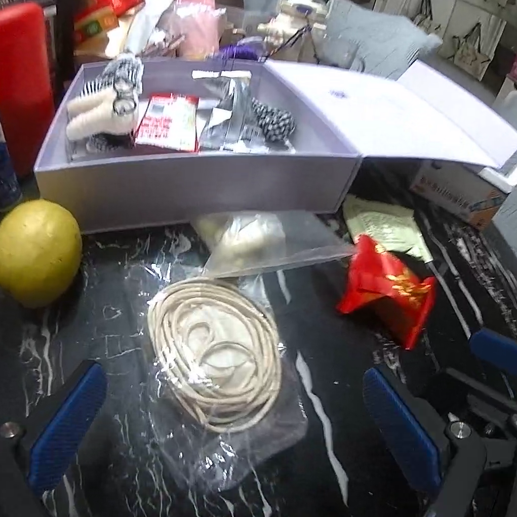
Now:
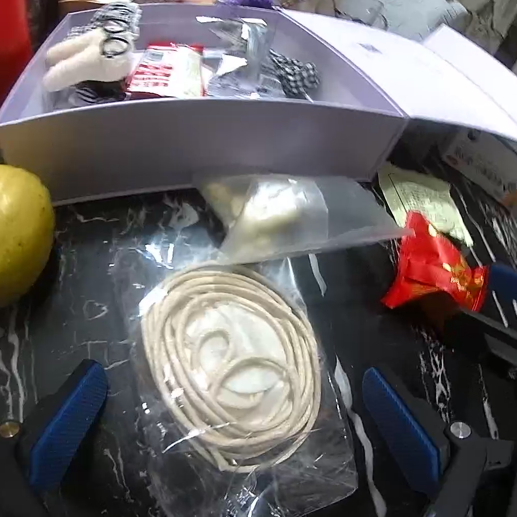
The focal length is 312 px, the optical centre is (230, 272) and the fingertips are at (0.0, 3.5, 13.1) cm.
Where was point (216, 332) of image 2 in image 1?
[201, 324]
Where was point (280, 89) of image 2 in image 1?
[261, 137]
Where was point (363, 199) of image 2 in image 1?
[315, 227]
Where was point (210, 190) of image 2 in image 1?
[200, 224]
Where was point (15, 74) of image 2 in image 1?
[45, 125]
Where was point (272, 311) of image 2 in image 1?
[244, 312]
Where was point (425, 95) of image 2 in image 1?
[387, 133]
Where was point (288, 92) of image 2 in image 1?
[268, 139]
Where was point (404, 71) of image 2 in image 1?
[371, 112]
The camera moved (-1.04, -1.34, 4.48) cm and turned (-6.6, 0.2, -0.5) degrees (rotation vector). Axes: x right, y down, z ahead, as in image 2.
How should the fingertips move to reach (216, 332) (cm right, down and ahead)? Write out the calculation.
Match in image 1: (201, 324)
Lens distortion: small
With the camera's turn undone = (201, 324) rotated by (6.6, -0.2, 0.5) degrees = (200, 287)
Shift in y = 287 - 332 = -45 px
Pixels from centre = 287 - 272 = 15 px
Depth = (focal length * move down - pixels from centre * move ahead) / shift = (312 * (-1.34) - 15 * 4.48) / (-45) = (-418.08 - 67.2) / (-45) = -485.28 / (-45) = 10.8 cm
Right of the camera = (x - centre x) * depth / focal length = (216 - 230) * 10.8 / 312 = -0.5 cm
Down from the camera = (y - centre y) * depth / focal length = (332 - 272) * 10.8 / 312 = 2.1 cm
Offset = (right, down, depth) - fingertips = (-0.5, 2.1, 10.8) - (0.0, 3.5, 13.1) = (-0.5, -1.4, -2.3) cm
Would the fingertips close on that exact spot? no
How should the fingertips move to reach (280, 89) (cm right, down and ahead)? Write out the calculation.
Match in image 1: (261, 137)
Lens distortion: too large to triangulate
Depth by eye: about 22.0 cm
Right of the camera: about 4.1 cm
Down from the camera: about -14.9 cm
Offset = (right, down, depth) - fingertips = (4.1, -14.9, 22.0) - (0.0, 3.5, 13.1) = (4.1, -18.4, 8.9) cm
Would the fingertips close on that exact spot? no
